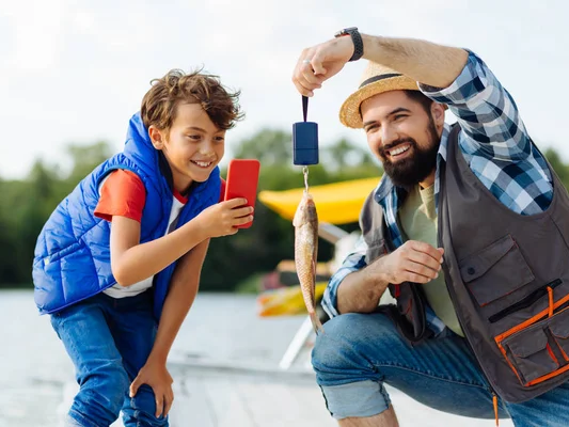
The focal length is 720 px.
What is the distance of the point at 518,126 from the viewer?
8.15 ft

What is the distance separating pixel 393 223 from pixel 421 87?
66 cm

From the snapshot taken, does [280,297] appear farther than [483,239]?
Yes

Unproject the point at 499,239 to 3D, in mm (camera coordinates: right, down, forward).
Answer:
(745, 91, 2490)

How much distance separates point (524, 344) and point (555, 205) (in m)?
0.49

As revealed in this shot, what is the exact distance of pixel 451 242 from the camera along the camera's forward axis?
2523 mm

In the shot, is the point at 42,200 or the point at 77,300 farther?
the point at 42,200

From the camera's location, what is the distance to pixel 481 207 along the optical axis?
2506mm

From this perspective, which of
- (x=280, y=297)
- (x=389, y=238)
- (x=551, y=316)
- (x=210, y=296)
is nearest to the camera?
(x=551, y=316)

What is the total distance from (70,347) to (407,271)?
1331mm

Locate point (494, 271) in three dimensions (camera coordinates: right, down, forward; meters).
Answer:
(0.73, 0.20, 2.49)

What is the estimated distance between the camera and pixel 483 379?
2.68m

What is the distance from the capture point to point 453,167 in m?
2.60

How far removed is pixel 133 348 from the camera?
119 inches

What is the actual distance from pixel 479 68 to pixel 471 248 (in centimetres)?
62

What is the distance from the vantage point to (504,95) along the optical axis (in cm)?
245

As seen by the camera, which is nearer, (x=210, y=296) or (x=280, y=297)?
(x=280, y=297)

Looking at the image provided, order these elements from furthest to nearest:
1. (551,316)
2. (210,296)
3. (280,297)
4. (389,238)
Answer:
1. (210,296)
2. (280,297)
3. (389,238)
4. (551,316)

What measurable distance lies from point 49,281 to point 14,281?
81.6 ft

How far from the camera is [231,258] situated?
26.0 metres

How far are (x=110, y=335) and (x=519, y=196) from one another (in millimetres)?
1639

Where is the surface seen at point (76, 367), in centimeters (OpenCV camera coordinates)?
(-81, 60, 280)

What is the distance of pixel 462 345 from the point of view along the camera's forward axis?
2748 mm
